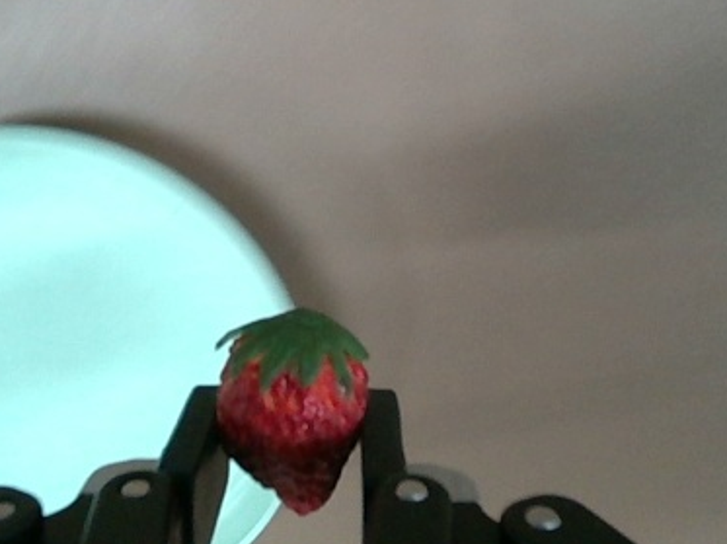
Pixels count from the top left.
the bumpy strawberry near column 289, row 410 camera range (millimetres) ... 136
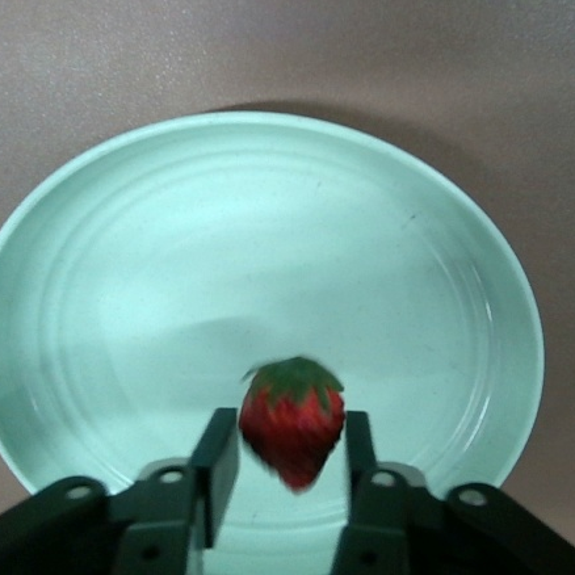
the red strawberry near column 293, row 422 camera range (millimetres) ... 140
